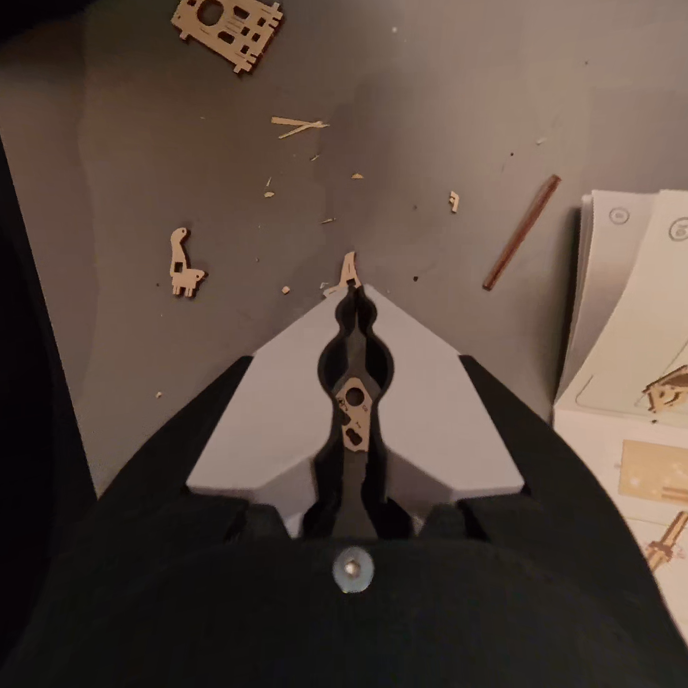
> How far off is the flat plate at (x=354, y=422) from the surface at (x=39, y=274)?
172 millimeters
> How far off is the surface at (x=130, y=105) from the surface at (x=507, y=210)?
187 millimeters
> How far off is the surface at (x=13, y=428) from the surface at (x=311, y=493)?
179 millimeters
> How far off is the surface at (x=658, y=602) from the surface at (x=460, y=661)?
31 millimeters
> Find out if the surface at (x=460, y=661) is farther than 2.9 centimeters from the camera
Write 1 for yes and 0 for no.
1
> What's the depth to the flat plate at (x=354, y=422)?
156 millimeters, roughly.
